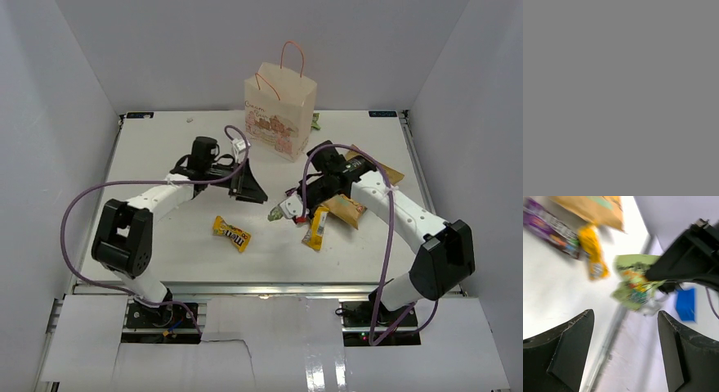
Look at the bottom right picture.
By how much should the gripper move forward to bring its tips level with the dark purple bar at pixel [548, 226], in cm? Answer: about 18.3 cm
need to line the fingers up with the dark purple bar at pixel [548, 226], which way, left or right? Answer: left
